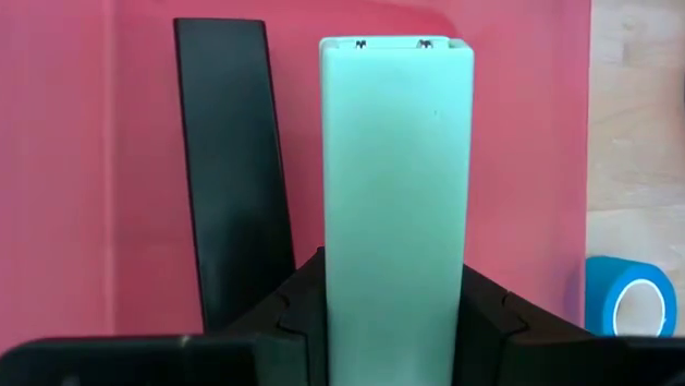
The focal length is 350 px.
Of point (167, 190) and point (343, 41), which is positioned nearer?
point (343, 41)

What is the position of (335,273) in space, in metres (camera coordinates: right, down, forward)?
(-0.001, 0.017, 0.074)

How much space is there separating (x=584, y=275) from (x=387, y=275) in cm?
19.9

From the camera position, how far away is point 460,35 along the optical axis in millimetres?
190

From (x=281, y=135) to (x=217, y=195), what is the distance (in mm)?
63

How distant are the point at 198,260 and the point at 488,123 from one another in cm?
16.5

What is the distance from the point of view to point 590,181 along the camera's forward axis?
220 millimetres

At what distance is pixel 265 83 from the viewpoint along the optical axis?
121mm

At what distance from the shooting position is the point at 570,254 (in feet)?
0.70

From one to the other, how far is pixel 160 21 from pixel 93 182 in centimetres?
7.4

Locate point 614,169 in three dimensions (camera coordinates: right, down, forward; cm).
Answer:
(17.7, -1.5, 22.6)

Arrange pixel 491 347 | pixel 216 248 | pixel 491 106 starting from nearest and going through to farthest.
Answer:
pixel 491 347 < pixel 216 248 < pixel 491 106

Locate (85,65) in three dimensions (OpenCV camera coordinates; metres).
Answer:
(-0.104, -0.052, 0.143)

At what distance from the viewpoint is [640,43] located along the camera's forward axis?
0.23 metres

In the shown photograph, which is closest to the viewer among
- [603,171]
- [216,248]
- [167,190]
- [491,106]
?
[216,248]

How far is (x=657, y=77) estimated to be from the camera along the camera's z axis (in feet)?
0.77

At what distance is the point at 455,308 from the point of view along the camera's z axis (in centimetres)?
7.6

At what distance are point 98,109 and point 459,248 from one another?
0.15 metres

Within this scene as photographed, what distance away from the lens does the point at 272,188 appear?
0.12m

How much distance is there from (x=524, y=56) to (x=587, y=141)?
6.9cm

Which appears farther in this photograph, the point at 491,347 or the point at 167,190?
the point at 167,190

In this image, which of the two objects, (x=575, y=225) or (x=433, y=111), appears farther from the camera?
(x=575, y=225)

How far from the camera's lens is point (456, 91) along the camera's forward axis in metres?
0.07
